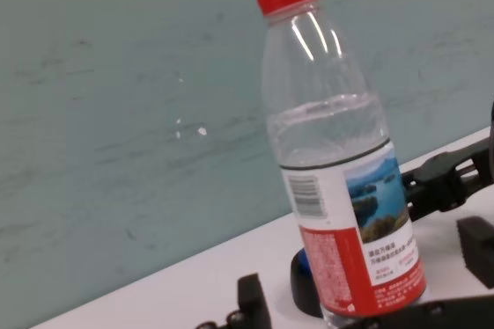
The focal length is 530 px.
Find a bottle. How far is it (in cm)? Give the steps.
Pixel: (332, 145)
Endpoints: (277, 158), (386, 125)
Span in the image = √((386 − 277)² + (158 − 125)²) = 114 px
True span ≈ 6.2 cm
Distance from the camera = focal length × true span ÷ span in the image = 530 × 6.2 ÷ 114 = 28.8 cm
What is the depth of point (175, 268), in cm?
55.2
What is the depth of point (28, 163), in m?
0.500
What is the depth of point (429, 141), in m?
0.686
